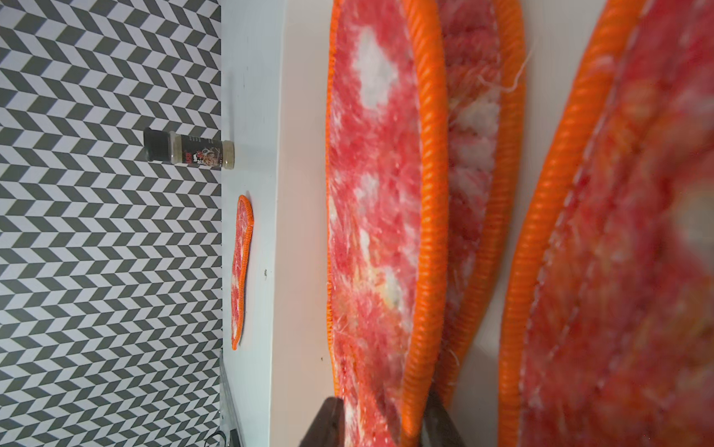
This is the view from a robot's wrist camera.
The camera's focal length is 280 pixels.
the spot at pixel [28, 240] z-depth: 44.4 cm
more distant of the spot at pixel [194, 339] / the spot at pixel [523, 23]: the spot at pixel [194, 339]
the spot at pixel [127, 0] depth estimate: 45.7 cm
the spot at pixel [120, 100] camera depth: 47.4 cm
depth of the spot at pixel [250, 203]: 34.8 cm
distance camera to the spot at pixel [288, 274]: 12.4 cm
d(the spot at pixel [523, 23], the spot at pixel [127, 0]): 61.2 cm
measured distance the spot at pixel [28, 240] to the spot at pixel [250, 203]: 40.0 cm
